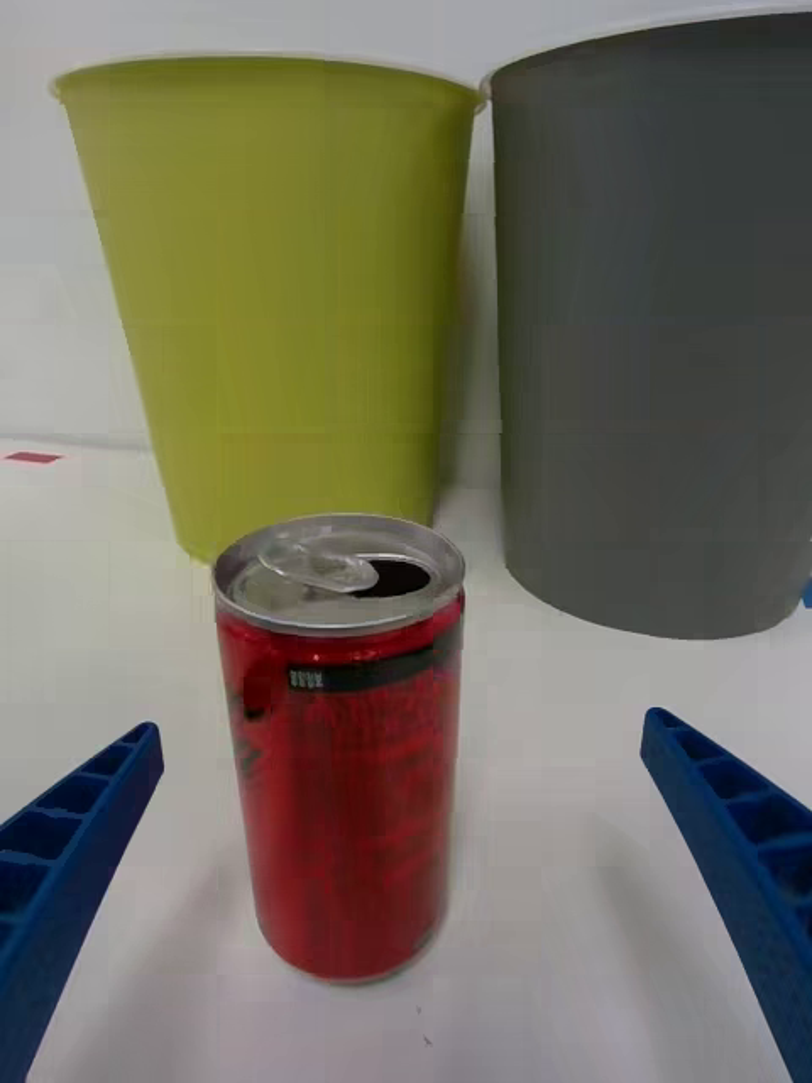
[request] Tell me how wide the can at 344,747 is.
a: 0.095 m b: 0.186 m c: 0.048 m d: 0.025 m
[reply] c
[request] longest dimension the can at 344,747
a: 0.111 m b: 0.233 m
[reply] a
